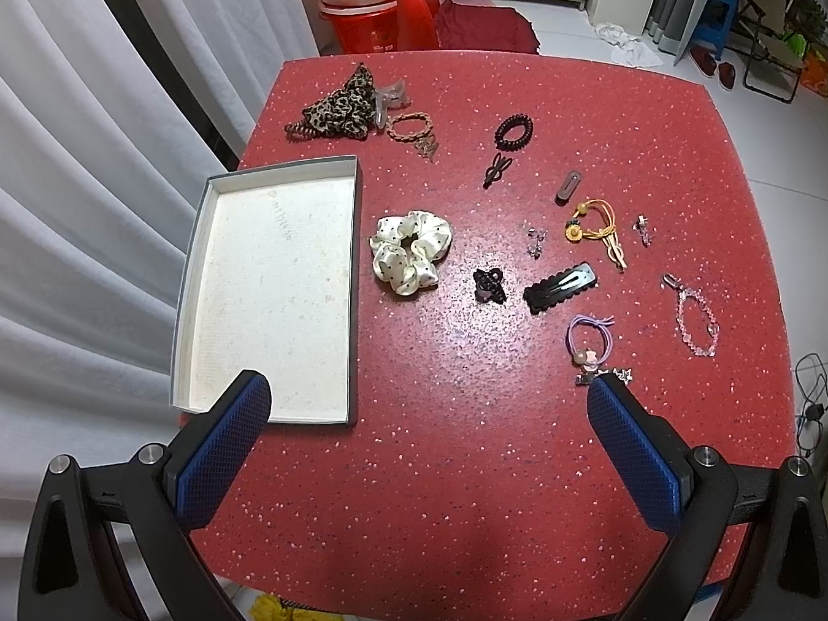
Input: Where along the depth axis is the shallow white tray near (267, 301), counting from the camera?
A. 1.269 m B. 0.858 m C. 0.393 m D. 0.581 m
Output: C
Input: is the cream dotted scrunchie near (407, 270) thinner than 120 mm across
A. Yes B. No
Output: A
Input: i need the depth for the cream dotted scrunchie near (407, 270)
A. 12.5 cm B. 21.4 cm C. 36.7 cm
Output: C
